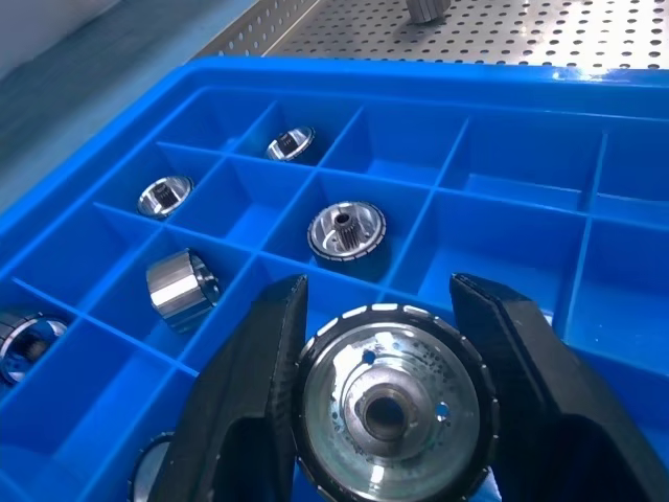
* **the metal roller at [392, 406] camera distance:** 7.7 centimetres
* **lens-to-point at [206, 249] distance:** 19.3 centimetres
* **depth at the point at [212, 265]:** 20.0 centimetres
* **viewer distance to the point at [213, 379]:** 6.7 centimetres
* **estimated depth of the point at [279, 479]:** 6.6 centimetres
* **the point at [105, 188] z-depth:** 22.3 centimetres
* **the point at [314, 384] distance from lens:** 8.3 centimetres
